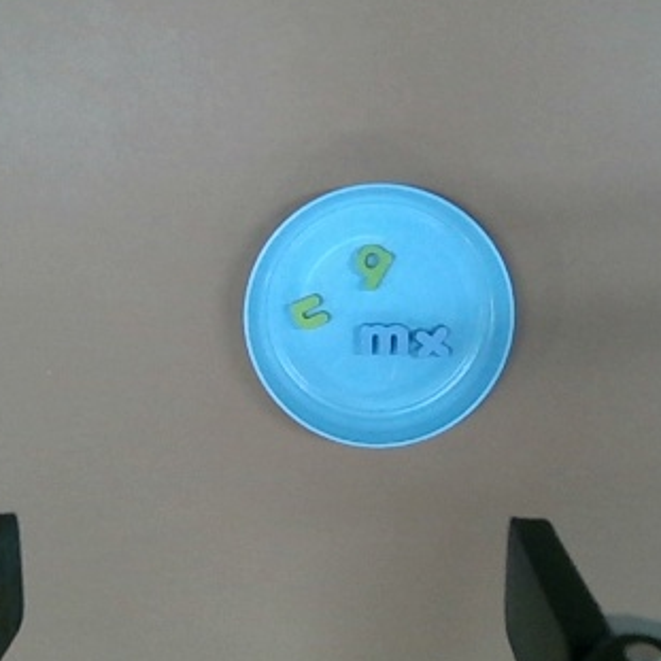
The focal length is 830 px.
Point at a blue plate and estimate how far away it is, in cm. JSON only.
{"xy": [381, 302], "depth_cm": 63.0}
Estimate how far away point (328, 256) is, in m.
0.63
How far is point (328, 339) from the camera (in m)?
0.63
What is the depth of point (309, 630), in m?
0.67
